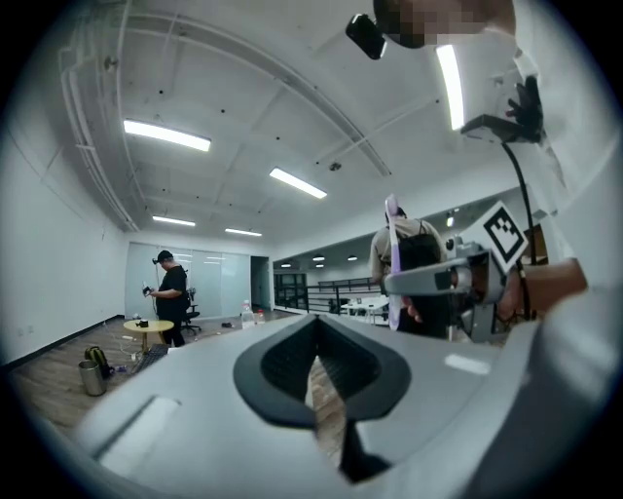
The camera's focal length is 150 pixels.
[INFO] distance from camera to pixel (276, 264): 594.7 centimetres
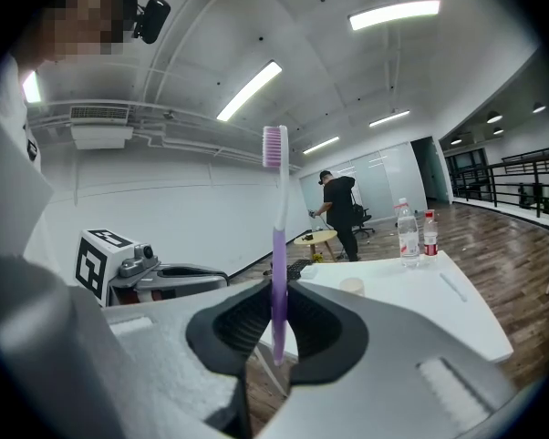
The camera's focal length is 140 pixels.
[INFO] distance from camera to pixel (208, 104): 208.5 centimetres
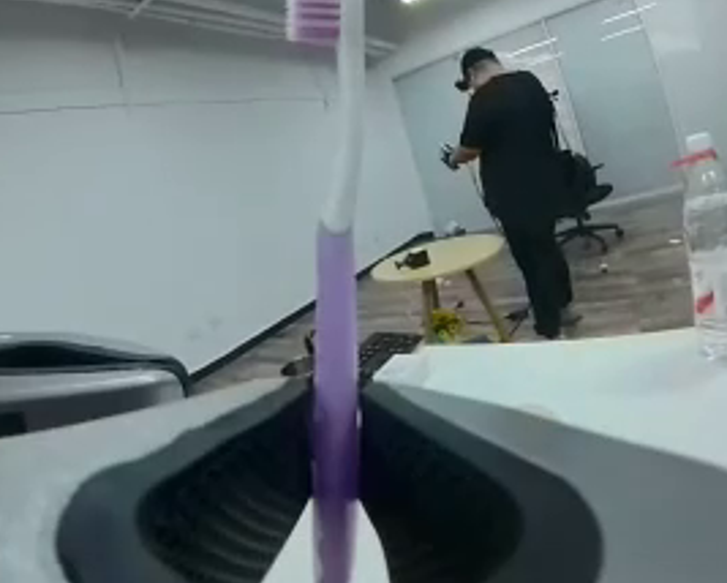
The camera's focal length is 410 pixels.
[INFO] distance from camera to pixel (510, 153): 183.2 centimetres
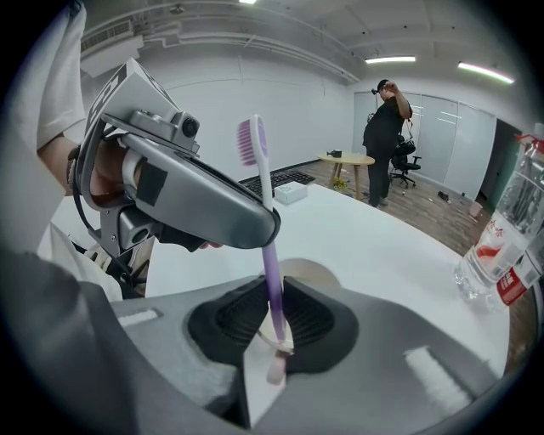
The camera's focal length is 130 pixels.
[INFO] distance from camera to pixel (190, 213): 5.3 centimetres
